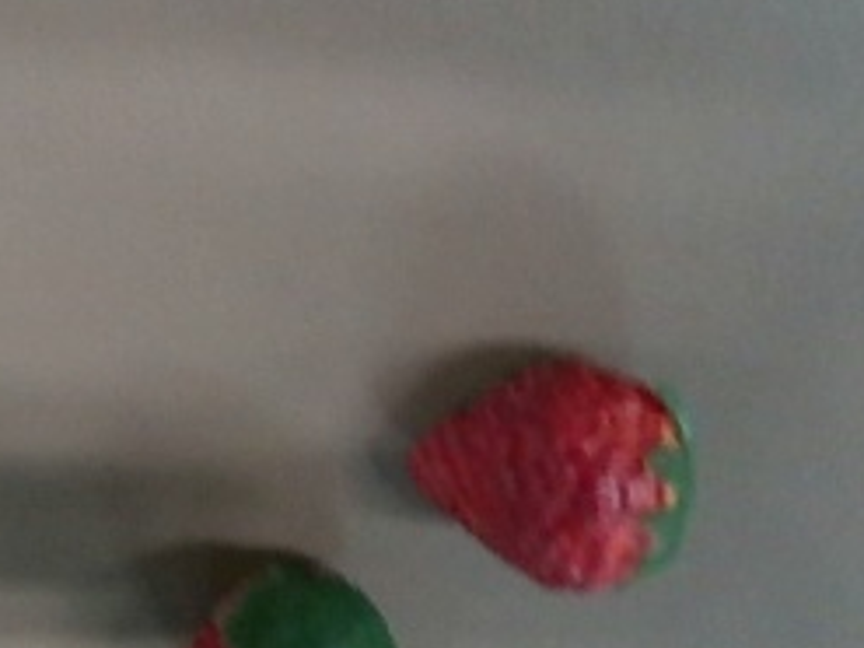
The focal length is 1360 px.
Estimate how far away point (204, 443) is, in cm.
19.7
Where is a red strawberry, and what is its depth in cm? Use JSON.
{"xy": [564, 464], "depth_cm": 17.9}
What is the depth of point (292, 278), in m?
0.188
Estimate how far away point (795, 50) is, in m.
0.183
